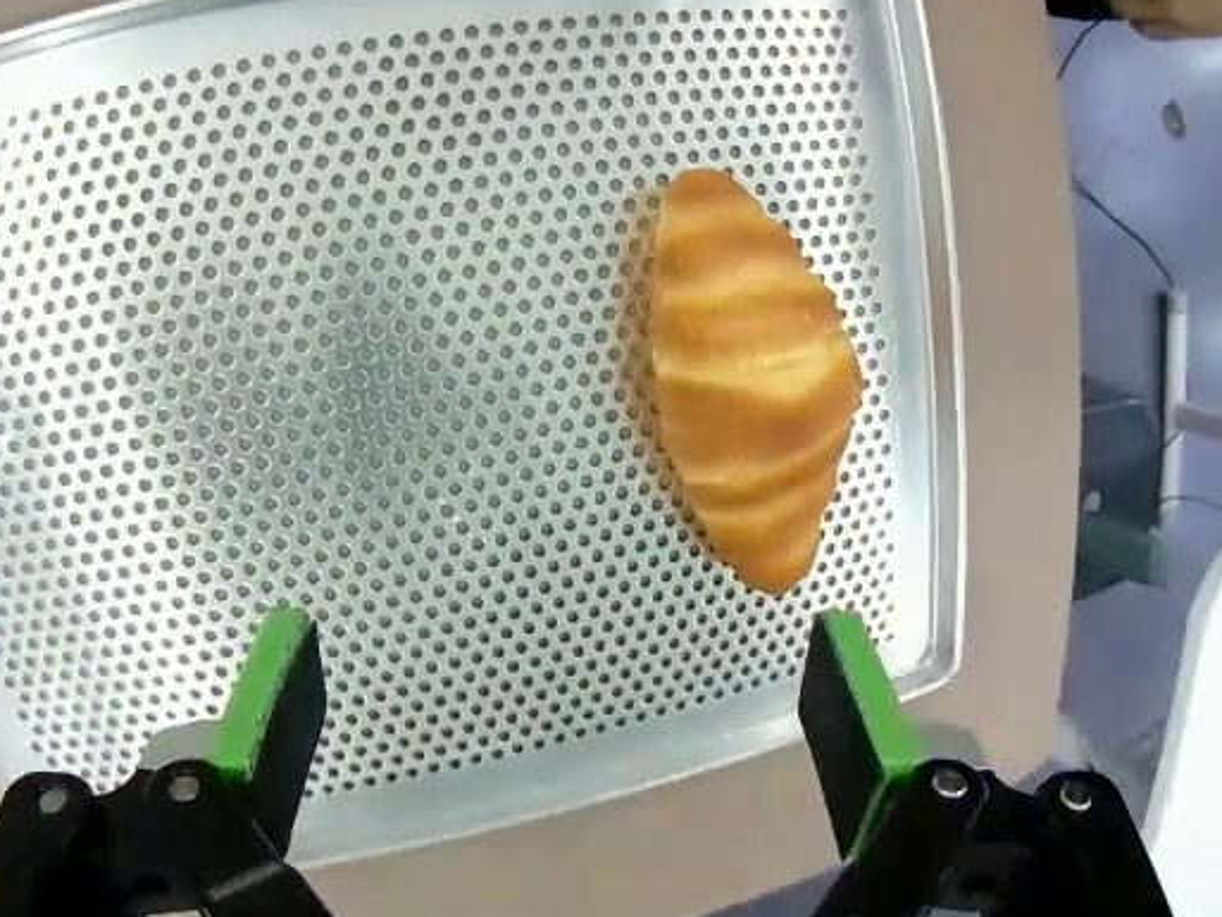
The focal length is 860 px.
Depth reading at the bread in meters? 0.249 m
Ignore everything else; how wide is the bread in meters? 0.069 m
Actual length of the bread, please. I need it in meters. 0.141 m
